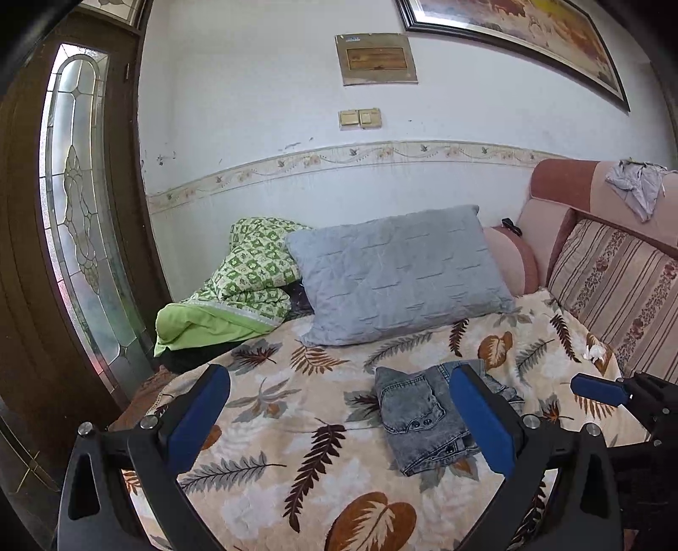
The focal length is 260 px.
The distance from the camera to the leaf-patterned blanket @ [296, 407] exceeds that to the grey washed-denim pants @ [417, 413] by 8.6cm.
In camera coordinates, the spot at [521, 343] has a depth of 58.1cm.
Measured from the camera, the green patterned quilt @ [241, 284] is 75.3cm away.
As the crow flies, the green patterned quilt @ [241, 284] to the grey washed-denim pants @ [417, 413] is 60.1cm.
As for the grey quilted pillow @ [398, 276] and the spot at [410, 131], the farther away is the spot at [410, 131].
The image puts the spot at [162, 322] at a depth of 62.4cm.
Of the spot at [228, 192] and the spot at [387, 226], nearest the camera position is the spot at [387, 226].
